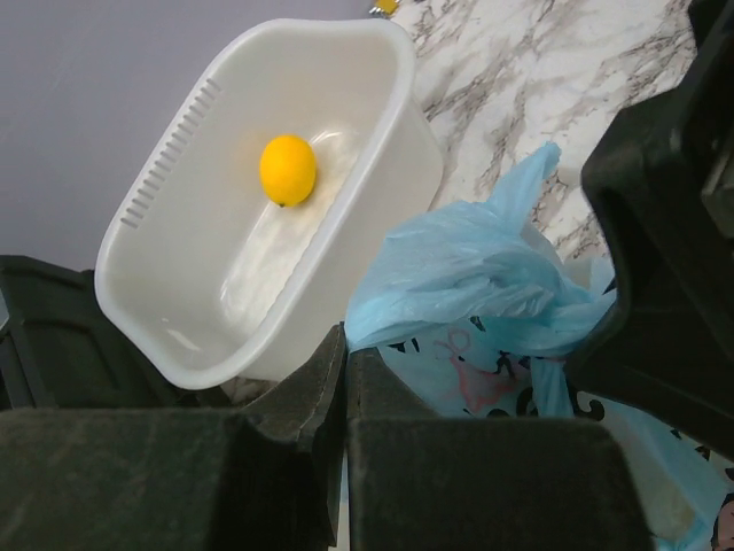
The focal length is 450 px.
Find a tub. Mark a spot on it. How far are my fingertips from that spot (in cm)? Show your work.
Where the fingertips would meet: pixel (350, 337), depth ~ 14.9 cm
Tub: pixel (184, 276), depth ~ 52.1 cm
Ahead = object depth - fingertip depth = 52.1 - 14.9 = 37.2 cm
Right of the fingertips ~ -21.0 cm
Down from the fingertips ~ -2.4 cm
Distance = sqrt(ahead**2 + right**2 + down**2) = sqrt(37.2**2 + (-21.0)**2 + (-2.4)**2) = 42.8 cm
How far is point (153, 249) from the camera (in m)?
0.49
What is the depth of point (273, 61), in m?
0.49
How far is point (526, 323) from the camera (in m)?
0.16
